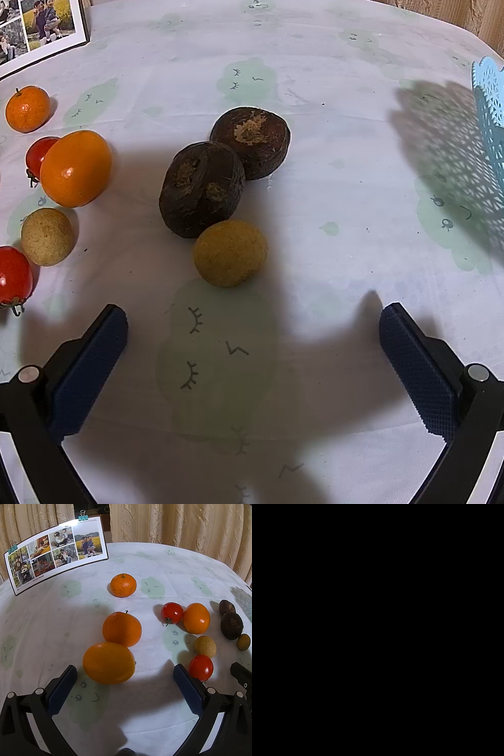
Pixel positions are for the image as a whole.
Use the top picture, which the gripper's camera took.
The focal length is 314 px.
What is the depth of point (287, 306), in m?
0.116
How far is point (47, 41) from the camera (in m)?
0.286
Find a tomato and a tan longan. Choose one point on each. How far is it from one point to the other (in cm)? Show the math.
Tomato: pixel (8, 274), depth ≈ 10.3 cm
Tan longan: pixel (230, 253), depth ≈ 11.1 cm
Difference in the image plane ≈ 9.8 cm
Depth difference = 11.1 - 10.3 = 0.8 cm
Distance = sqrt(difference in the image plane^2 + depth difference^2) = sqrt(9.8^2 + 0.8^2) = 9.8 cm
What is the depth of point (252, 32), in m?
0.282
